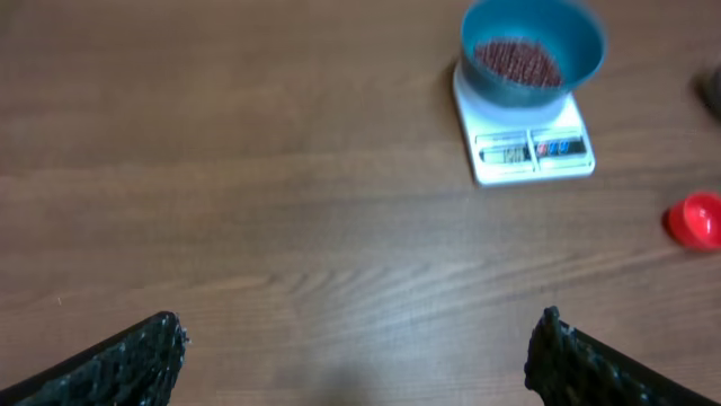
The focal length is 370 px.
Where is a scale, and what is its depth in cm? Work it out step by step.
Location: (530, 142)
Edge pixels: (462, 125), (579, 114)
Size in the image = √((579 − 462)² + (125 − 114)²) = 118 px
Physical size ≈ 15.7 cm
Distance from the camera = focal length × physical size / size in the image = 370 × 15.7 / 118 = 49.2 cm
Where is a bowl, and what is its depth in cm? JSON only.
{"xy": [552, 23], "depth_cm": 47.7}
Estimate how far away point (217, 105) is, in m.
0.527
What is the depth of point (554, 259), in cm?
42.7
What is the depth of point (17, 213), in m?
0.463
